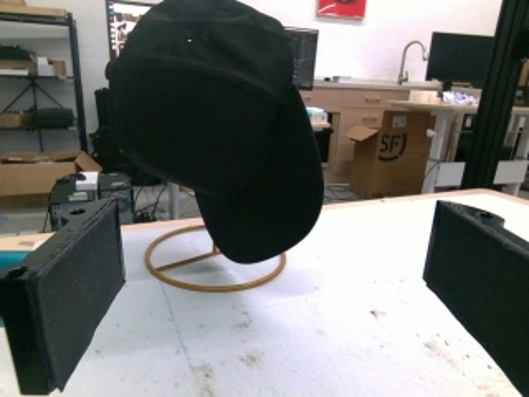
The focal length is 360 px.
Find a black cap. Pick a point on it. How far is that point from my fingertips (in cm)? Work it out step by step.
Where the fingertips would meet: at (268, 222), depth ≈ 11.4 cm
Black cap: at (219, 124), depth ≈ 28.4 cm
Forward = object depth - fingertip depth = 28.4 - 11.4 = 17.0 cm
Right of the fingertips ≈ -2.5 cm
Down from the fingertips ≈ -6.6 cm
Straight-line distance = √(forward² + right² + down²) = √(17.0² + (-2.5)² + (-6.6)²) = 18.4 cm
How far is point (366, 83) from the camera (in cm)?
318.7
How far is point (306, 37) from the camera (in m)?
1.99
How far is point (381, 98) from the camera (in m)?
2.99
